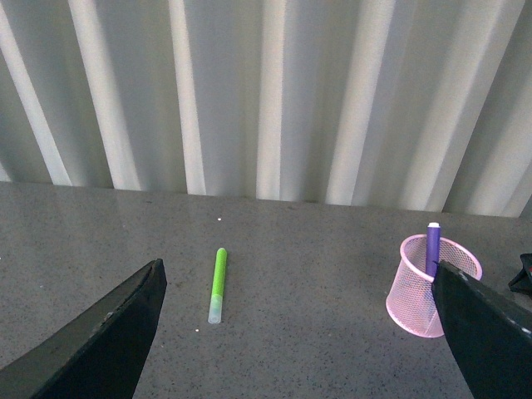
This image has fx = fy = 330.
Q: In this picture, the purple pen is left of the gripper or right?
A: right
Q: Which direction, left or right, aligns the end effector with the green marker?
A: left
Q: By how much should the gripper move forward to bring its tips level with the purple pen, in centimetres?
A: 26.2
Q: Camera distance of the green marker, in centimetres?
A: 43.8
